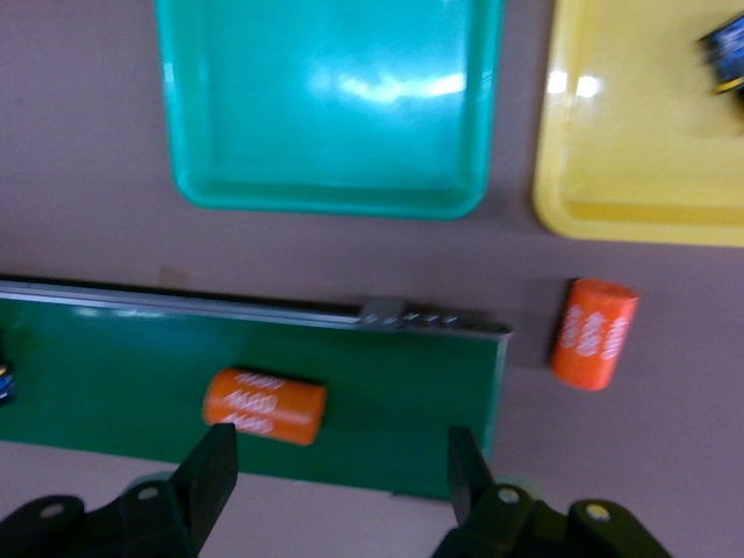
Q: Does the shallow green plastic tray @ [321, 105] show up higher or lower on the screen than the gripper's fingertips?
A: Higher
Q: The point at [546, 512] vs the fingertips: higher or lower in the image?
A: Lower
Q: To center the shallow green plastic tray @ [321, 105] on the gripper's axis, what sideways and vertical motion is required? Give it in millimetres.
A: Left 30 millimetres and up 176 millimetres
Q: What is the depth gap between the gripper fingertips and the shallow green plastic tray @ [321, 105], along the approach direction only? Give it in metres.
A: 0.22 metres
